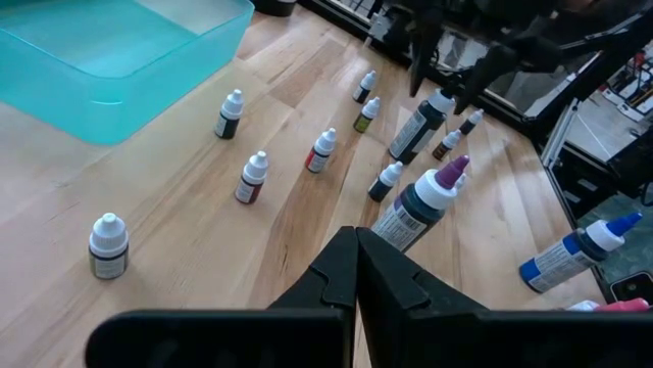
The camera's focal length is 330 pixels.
Robot, how far are your fingertips from the blue-tipped bottle at (584, 248)? Answer: That's about 31.2 cm.
